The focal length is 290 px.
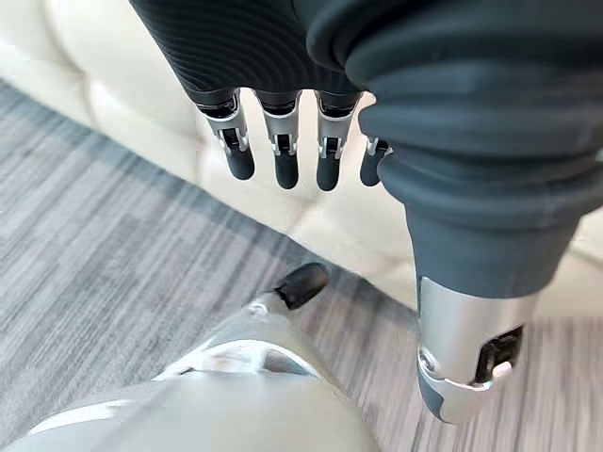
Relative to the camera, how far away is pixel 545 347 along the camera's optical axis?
85.4 cm

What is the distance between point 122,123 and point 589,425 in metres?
1.367

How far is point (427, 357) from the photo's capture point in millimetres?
78

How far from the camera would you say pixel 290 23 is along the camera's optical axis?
0.061m

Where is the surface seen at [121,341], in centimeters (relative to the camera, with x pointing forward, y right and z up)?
(53.3, -33.6, -17.8)

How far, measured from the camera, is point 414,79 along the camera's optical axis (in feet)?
0.158

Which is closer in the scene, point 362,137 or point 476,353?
point 476,353

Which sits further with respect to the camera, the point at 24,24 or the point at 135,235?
the point at 135,235

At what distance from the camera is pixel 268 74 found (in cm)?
8.0

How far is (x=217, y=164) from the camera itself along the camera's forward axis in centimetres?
46.4

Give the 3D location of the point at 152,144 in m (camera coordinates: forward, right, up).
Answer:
(0.490, -0.257, 0.162)

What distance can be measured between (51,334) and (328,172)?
0.594 m

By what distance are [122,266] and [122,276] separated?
20mm

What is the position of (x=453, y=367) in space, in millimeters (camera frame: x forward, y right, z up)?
(73, 36, -31)

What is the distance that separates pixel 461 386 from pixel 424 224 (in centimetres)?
4.4

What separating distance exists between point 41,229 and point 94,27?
410 mm

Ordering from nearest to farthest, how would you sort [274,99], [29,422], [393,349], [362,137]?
1. [274,99]
2. [362,137]
3. [29,422]
4. [393,349]

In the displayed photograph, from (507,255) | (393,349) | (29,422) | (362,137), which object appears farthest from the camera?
(393,349)

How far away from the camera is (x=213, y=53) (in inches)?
2.87

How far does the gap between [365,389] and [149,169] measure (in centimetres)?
66.6

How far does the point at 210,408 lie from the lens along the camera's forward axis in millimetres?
128

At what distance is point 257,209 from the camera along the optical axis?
1.787ft

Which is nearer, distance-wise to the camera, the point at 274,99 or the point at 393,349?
the point at 274,99
